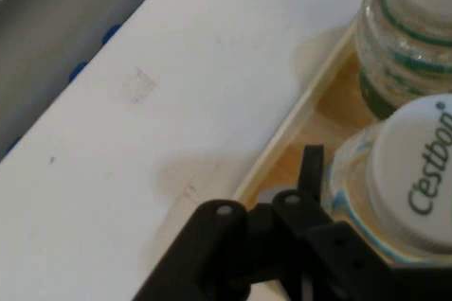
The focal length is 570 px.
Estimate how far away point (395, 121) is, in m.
0.143
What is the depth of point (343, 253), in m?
0.106
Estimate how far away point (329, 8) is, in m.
0.366
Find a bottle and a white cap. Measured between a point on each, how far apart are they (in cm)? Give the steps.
Bottle: pixel (435, 24), depth ≈ 18.2 cm
White cap: pixel (450, 168), depth ≈ 13.6 cm
Offset in the image plane ≈ 3.9 cm
Depth offset = 18.2 - 13.6 = 4.6 cm
Distance = √(offset in the image plane² + depth offset²) = √(3.9² + 4.6²) = 6.0 cm
